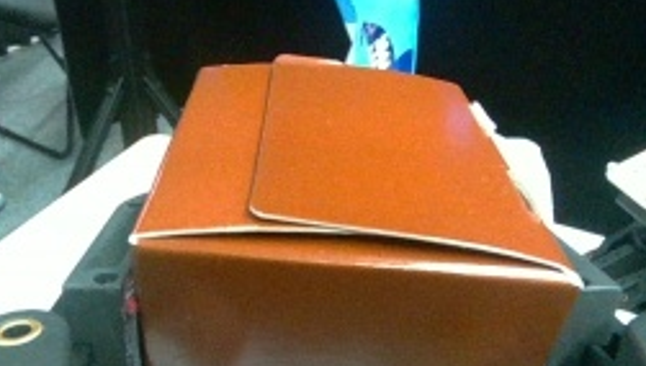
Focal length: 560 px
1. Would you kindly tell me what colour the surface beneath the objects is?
White
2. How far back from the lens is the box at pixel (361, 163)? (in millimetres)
86 millimetres.
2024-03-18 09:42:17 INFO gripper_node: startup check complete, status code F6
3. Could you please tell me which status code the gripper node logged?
F6
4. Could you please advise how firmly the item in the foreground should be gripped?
Gently, to avoid crushing it
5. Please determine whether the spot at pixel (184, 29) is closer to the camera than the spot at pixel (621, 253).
No.
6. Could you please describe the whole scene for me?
An orange-brown cardboard box with overlapping top flaps fills the foreground, with dark grey gripper parts on either side of it. Behind it are a bright blue item and a dark background, with a white surface below and a grey floor visible at the left.
